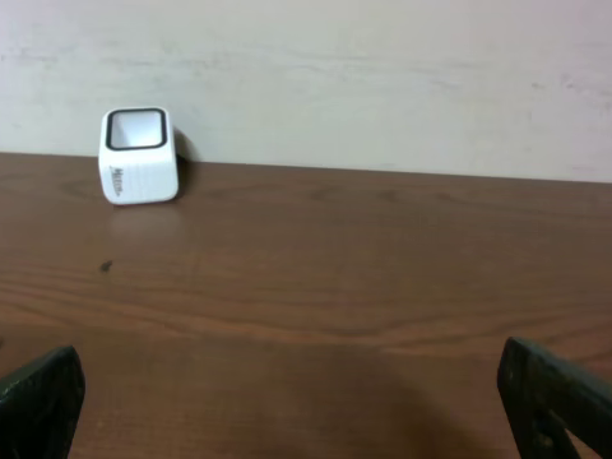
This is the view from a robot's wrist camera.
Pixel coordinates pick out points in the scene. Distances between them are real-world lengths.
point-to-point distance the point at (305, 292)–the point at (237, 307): 2.5 inches
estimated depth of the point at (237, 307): 13.7 inches
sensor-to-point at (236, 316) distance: 13.3 inches
